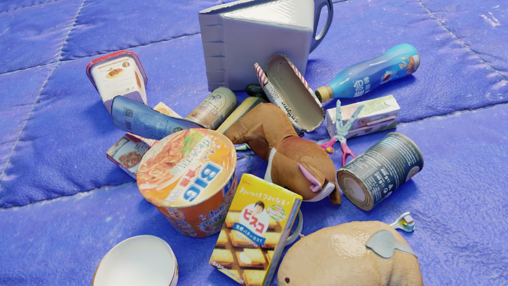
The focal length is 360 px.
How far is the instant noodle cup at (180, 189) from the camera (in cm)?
56.9
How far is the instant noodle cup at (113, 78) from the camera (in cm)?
80.5
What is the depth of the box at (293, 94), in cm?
67.3
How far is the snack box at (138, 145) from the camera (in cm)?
70.3
